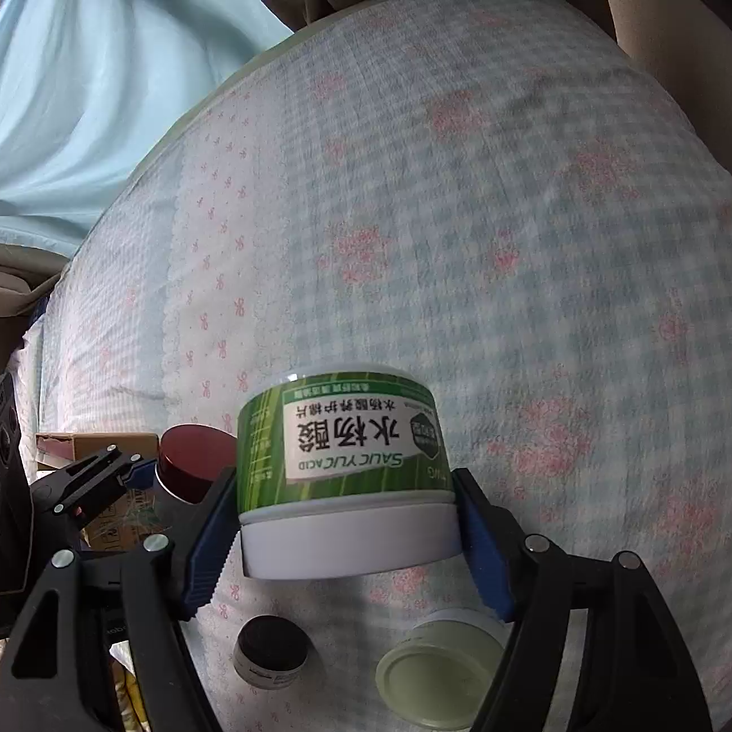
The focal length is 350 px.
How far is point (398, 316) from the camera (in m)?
0.190
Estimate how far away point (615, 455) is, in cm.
12.1
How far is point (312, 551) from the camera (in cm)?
7.1
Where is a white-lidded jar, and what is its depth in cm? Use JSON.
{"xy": [344, 483], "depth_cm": 7.7}
